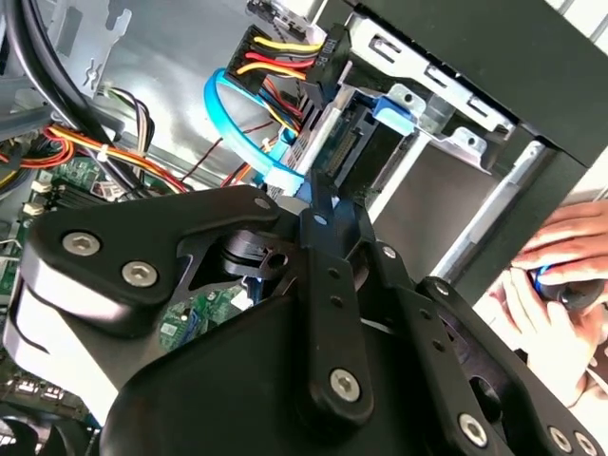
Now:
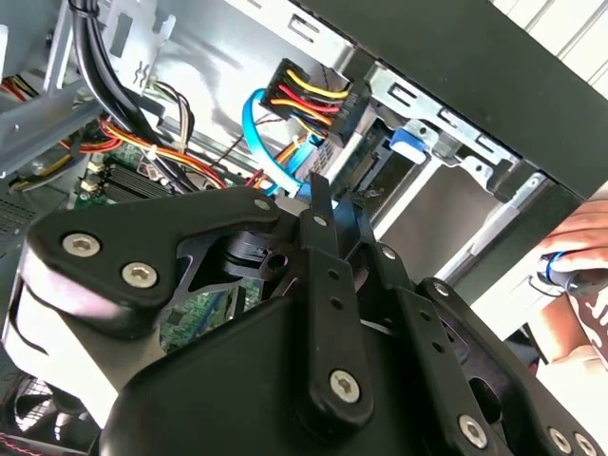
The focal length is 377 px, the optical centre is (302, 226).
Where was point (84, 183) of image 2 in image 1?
[27, 207]
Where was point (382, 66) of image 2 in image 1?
[361, 16]
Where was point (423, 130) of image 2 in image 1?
[408, 97]
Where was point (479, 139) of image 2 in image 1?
[471, 101]
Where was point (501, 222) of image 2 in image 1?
[501, 201]
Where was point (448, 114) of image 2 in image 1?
[436, 72]
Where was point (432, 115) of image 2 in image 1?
[419, 73]
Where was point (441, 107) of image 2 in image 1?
[428, 64]
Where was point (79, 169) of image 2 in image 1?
[23, 192]
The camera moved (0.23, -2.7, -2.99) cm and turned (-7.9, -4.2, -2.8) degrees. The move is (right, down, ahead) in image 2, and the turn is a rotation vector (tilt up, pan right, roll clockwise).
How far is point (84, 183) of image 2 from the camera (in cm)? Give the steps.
In image 1: (27, 207)
Lens distortion: small
Without the rotation = (27, 207) rotated by (7.9, 4.2, 2.8) degrees = (65, 144)
Disparity in y = 144 - 183 = -39 px
Pixels from centre = 144 - 226 = -82 px
Depth = (focal length × move down - pixels from centre × move ahead) / disparity = (377 × (-2.7) - (-82) × (-2.99)) / (-39) = (-1017.9 - 245.18) / (-39) = -1263.08 / (-39) = 32.4 cm
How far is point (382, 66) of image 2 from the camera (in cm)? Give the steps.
In image 1: (361, 16)
Lens distortion: small
Without the rotation = (361, 16) rotated by (7.9, 4.2, 2.8) degrees = (410, -58)
Disparity in y = -58 - 66 = -124 px
Pixels from centre = -58 - 226 = -284 px
Depth = (focal length × move down - pixels from centre × move ahead) / disparity = (377 × (-2.7) - (-284) × (-2.99)) / (-124) = (-1017.9 - 849.16) / (-124) = -1867.06 / (-124) = 15.1 cm
